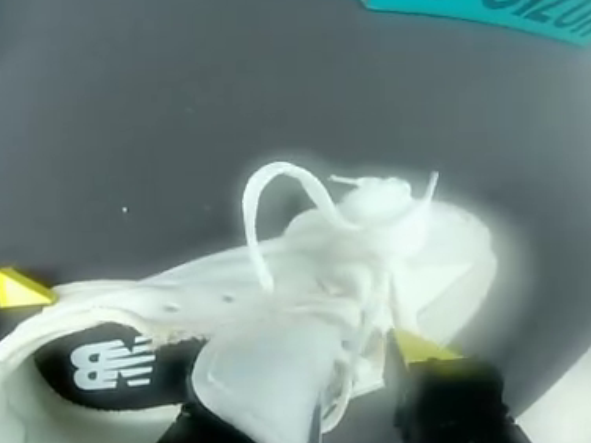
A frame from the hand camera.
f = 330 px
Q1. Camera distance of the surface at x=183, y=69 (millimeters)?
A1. 197 mm

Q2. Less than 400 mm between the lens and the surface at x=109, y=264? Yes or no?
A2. yes

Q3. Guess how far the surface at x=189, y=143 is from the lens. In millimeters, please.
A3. 195 mm

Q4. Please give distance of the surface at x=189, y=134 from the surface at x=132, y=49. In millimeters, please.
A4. 82 mm

